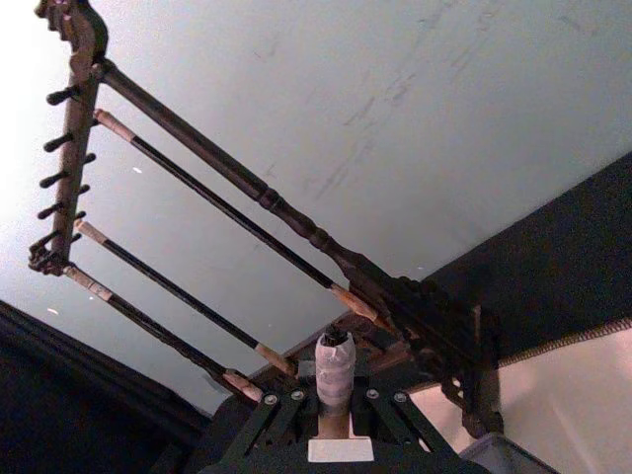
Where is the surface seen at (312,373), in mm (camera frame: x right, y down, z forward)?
(0, 51, 146)

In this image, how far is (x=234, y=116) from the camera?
0.41 m

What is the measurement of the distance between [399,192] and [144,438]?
918mm

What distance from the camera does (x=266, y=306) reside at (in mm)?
618

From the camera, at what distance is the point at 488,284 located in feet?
1.16

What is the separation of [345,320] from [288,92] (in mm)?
220

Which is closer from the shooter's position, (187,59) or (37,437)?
(187,59)

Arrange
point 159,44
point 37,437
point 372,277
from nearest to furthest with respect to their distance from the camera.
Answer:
point 372,277, point 159,44, point 37,437

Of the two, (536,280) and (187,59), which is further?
(187,59)

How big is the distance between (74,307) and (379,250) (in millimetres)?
738

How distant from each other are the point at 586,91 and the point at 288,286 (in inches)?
16.14

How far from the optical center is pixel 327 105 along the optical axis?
1.202 ft

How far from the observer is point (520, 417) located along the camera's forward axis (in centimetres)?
24.0

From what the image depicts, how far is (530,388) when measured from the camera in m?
0.24

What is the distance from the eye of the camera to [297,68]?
35.2 centimetres

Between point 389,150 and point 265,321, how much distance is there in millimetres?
384

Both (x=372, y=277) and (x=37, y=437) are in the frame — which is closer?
(x=372, y=277)

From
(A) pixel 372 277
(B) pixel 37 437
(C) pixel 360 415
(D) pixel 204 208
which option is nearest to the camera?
(C) pixel 360 415

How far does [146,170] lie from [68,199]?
0.20m

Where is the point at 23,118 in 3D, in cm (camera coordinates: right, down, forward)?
(-38.8, -15.8, 51.5)

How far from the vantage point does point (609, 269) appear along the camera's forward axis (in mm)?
254

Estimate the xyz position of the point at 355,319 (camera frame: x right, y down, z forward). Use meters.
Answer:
(0.030, 0.060, 0.285)

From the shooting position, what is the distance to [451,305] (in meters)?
0.29
